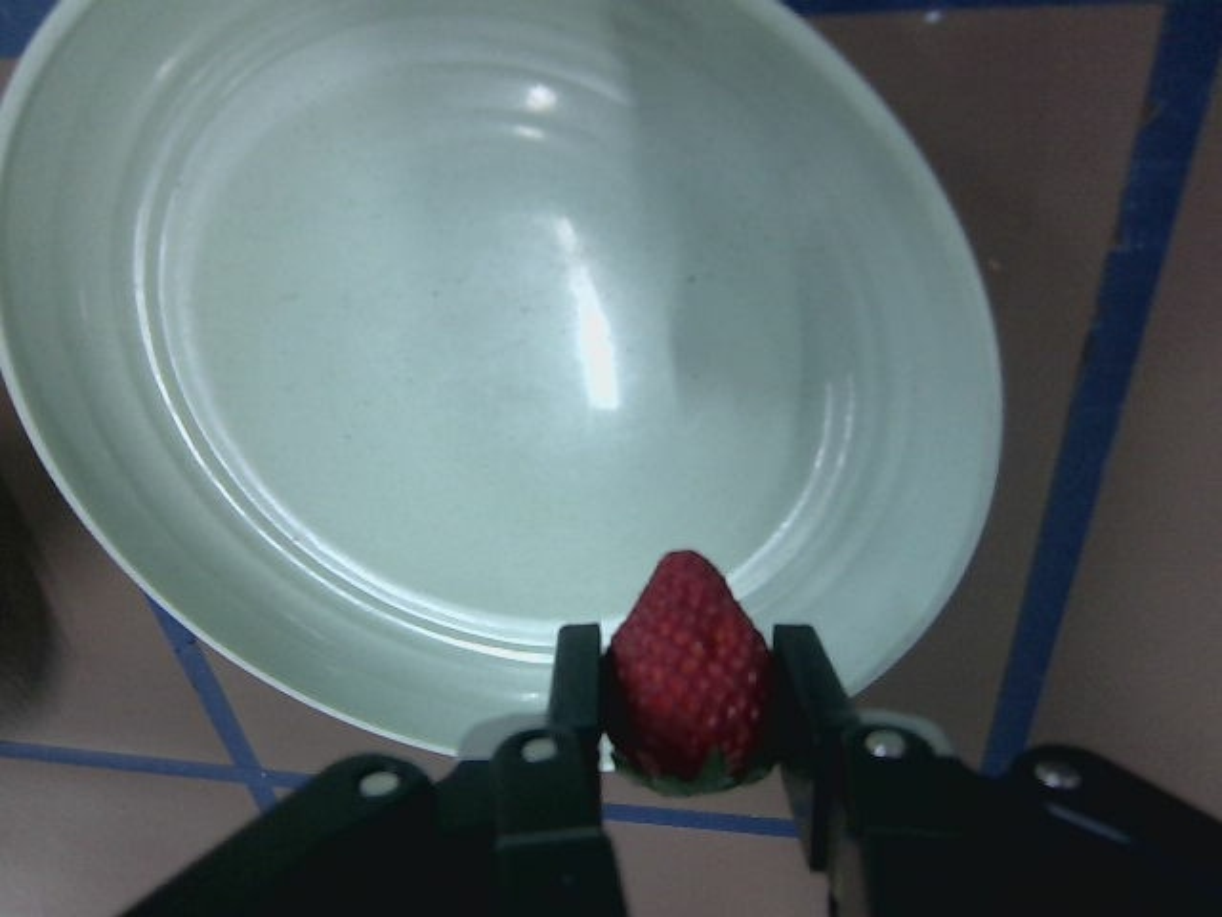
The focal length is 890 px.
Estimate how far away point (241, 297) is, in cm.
18.5
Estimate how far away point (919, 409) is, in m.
0.167
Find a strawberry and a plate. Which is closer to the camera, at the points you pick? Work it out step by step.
Strawberry: at (690, 660), depth ≈ 13.4 cm
Plate: at (417, 314), depth ≈ 18.2 cm
Comparison: 13.4 < 18.2
Closer to the camera: strawberry
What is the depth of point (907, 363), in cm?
16.2
